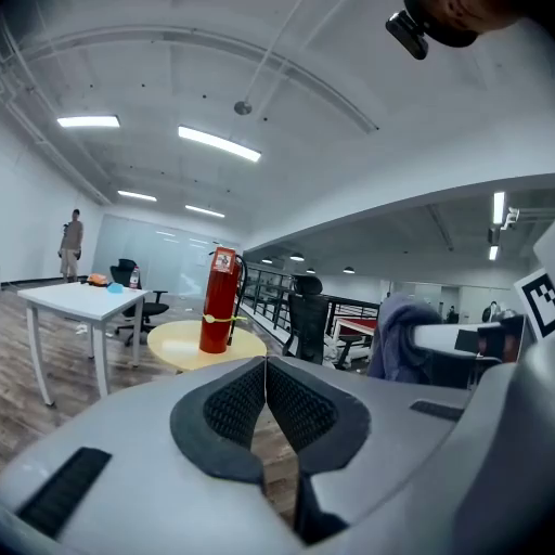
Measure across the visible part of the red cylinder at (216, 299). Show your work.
Real size ≈ 11.8 cm
Edge pixels: (206, 298), (233, 303)
Size in pixels = sqrt((233 - 206)^2 + (303 - 298)^2) = 27 px
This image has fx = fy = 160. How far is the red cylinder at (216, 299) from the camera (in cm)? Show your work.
Depth = focal length * real size / size in pixels = 160 * 11.8 / 27 = 69.9 cm
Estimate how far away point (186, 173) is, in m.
4.12
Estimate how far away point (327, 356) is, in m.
1.27
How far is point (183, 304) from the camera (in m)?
4.42
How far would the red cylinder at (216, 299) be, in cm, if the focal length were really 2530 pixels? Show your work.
Depth = focal length * real size / size in pixels = 2530 * 11.8 / 27 = 1105.7 cm
